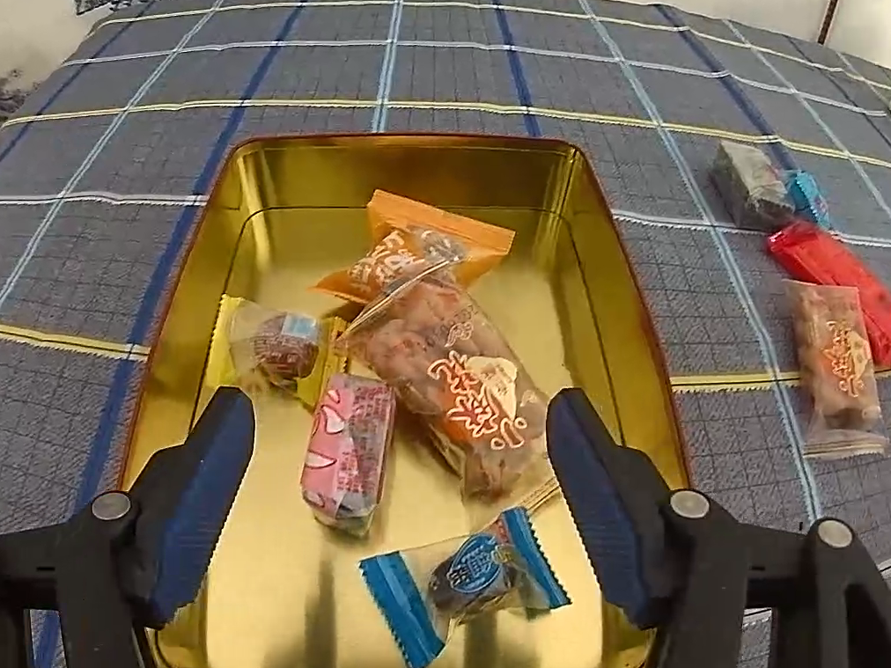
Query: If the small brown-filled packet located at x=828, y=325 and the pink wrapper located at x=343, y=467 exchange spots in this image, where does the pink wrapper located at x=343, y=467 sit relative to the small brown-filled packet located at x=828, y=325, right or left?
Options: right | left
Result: right
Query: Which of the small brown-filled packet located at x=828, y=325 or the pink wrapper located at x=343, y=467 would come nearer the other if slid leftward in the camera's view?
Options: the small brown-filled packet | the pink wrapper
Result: the small brown-filled packet
